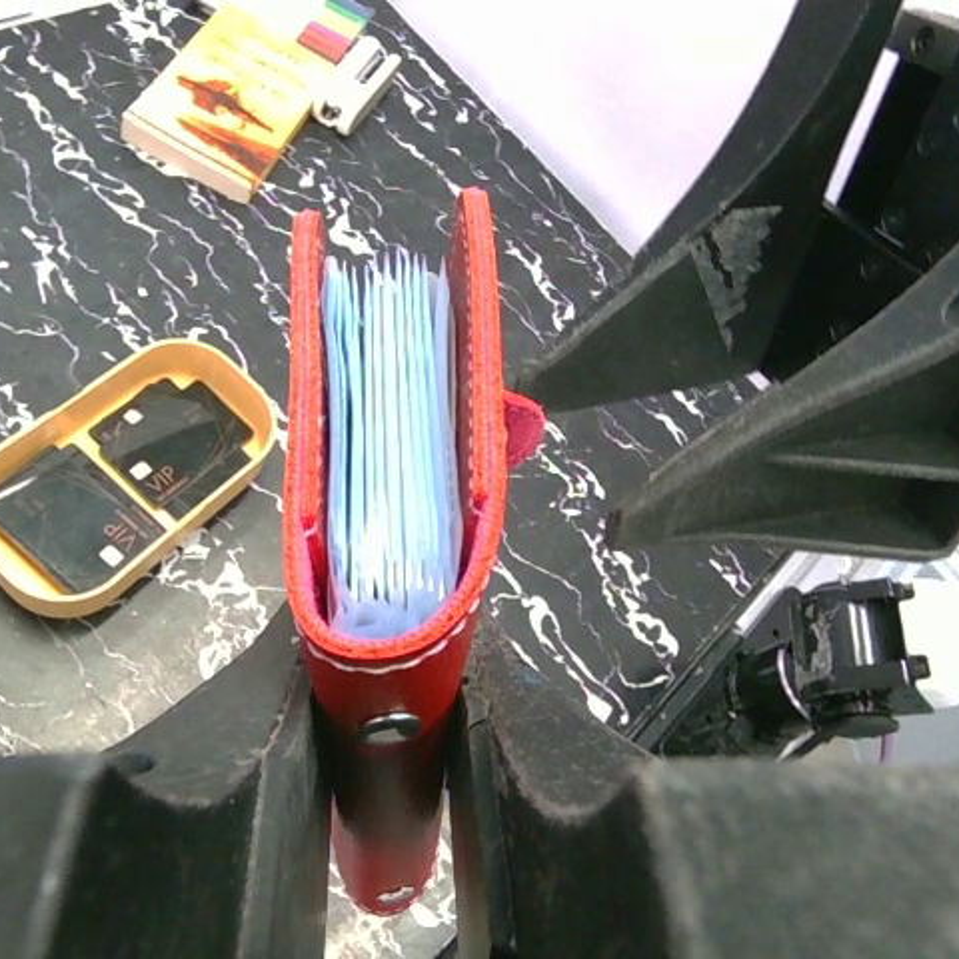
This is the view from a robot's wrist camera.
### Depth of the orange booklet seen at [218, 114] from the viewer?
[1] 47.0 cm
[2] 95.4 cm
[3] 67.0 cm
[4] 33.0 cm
[3] 67.0 cm

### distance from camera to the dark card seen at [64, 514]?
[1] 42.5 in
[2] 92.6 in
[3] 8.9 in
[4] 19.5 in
[4] 19.5 in

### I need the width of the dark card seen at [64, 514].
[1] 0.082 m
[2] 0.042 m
[1] 0.082 m

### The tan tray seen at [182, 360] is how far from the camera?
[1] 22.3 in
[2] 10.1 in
[1] 22.3 in

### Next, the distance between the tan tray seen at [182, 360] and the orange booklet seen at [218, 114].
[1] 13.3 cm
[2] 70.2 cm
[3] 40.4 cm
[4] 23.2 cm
[4] 23.2 cm

